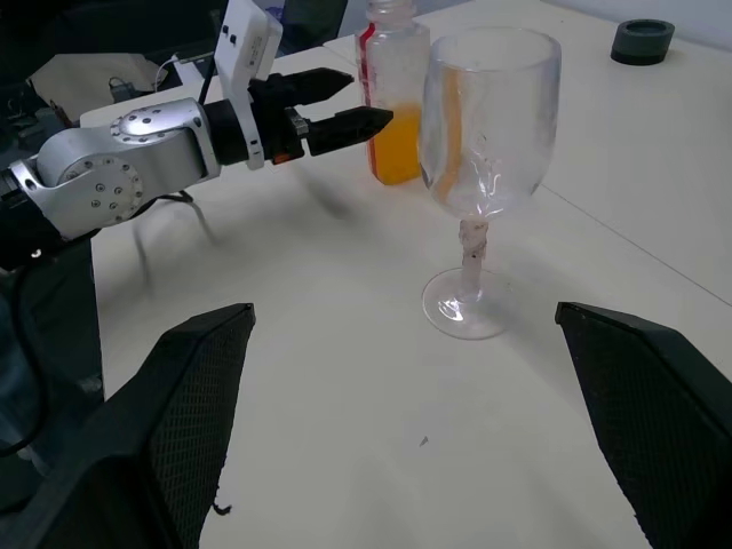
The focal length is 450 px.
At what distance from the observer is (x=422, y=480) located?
23.7 centimetres

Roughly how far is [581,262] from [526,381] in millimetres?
117

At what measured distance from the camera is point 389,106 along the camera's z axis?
379mm

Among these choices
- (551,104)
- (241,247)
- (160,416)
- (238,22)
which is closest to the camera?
(160,416)

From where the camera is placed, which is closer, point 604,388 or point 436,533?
point 604,388

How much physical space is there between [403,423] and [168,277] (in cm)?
23.1

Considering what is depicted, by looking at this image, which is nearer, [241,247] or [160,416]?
[160,416]

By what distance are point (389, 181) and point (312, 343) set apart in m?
0.189

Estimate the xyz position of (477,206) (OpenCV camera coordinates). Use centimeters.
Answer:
(5.8, -3.3, 22.3)

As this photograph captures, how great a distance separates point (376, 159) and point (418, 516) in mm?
295

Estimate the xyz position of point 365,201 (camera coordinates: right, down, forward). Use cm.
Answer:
(0.4, -6.6, 41.5)

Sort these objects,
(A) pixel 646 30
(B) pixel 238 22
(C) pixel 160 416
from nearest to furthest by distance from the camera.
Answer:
(C) pixel 160 416 < (B) pixel 238 22 < (A) pixel 646 30

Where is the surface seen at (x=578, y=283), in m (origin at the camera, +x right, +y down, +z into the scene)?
(0.155, 0.007, 0.322)

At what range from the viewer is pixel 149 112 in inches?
12.53

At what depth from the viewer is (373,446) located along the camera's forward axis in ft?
0.831

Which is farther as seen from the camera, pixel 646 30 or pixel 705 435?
pixel 646 30

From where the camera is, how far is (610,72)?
0.549 metres

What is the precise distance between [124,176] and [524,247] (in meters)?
0.296

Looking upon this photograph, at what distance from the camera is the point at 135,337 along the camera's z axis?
332 mm

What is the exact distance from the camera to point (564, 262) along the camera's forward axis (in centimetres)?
33.7

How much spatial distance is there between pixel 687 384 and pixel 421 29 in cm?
35.9

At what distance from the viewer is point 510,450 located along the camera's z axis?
0.798 ft

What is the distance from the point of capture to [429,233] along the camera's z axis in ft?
1.228
